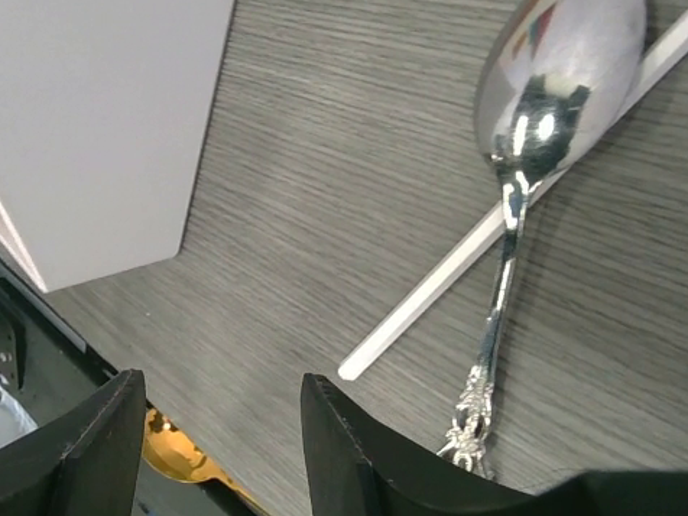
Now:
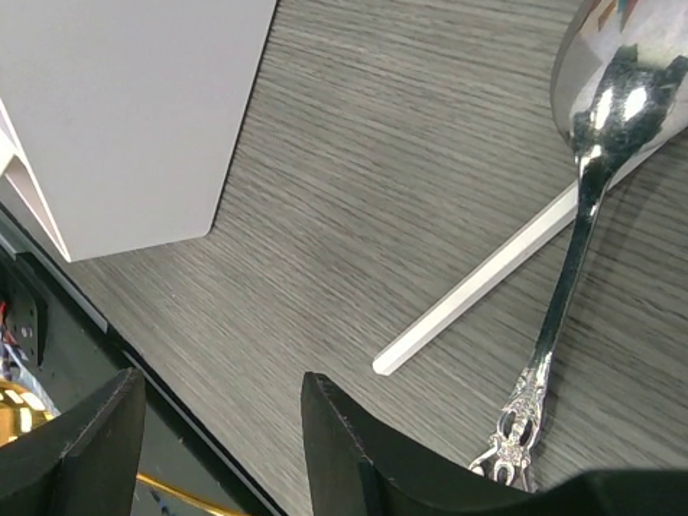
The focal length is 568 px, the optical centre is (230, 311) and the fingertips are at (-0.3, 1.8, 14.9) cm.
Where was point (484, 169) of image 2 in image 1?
[425, 189]
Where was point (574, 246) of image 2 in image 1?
[505, 256]
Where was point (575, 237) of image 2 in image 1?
[506, 248]
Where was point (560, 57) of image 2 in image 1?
[480, 86]
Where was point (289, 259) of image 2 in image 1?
[255, 276]
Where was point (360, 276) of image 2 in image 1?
[321, 290]
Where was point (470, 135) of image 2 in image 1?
[410, 157]
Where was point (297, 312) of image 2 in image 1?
[266, 326]
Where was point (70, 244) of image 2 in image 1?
[43, 273]
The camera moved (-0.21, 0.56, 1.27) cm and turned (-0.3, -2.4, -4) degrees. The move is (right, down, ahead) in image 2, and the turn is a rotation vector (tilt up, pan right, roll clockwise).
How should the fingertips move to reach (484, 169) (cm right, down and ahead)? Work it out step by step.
Same point in image 1: (425, 189)
Lens distortion: small
Without the rotation = (425, 189) rotated by (0.3, 2.4, 4) degrees = (461, 199)
Shift in y = 199 − 169 = 30 px
Pixels from centre = 199 − 311 = -112 px
Depth = (focal length × move down − pixels from centre × move ahead) / shift = (568 × 0.56 − (-112) × 1.27) / 30 = (318.08 − (-142.24)) / 30 = 460.32 / 30 = 15.3 cm
Right of the camera = (x − centre x) × depth / focal length = (484 − 230) × 15.3 / 568 = 6.8 cm
Down from the camera = (y − centre y) × depth / focal length = (169 − 311) × 15.3 / 568 = -3.8 cm
From the fingertips = (right, down, depth) − fingertips = (6.8, -3.8, 15.3) − (-0.3, 1.8, 14.9) = (7.1, -5.6, 0.4) cm
Would the fingertips close on that exact spot? no
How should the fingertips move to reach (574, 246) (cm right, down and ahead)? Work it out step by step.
Same point in image 1: (505, 256)
Lens distortion: small
Without the rotation = (505, 256) rotated by (0.3, 2.4, 4) degrees = (538, 272)
Shift in x = 538 − 574 = -36 px
Pixels from centre = 538 − 230 = 308 px
Depth = (focal length × move right − pixels from centre × move ahead) / shift = (568 × (-0.21) − 308 × 1.27) / (-36) = (-119.28 − 391.16) / (-36) = -510.44 / (-36) = 14.2 cm
Right of the camera = (x − centre x) × depth / focal length = (574 − 230) × 14.2 / 568 = 8.6 cm
Down from the camera = (y − centre y) × depth / focal length = (246 − 311) × 14.2 / 568 = -1.6 cm
From the fingertips = (right, down, depth) − fingertips = (8.6, -1.6, 14.2) − (-0.3, 1.8, 14.9) = (8.9, -3.4, -0.7) cm
Would the fingertips close on that exact spot? no
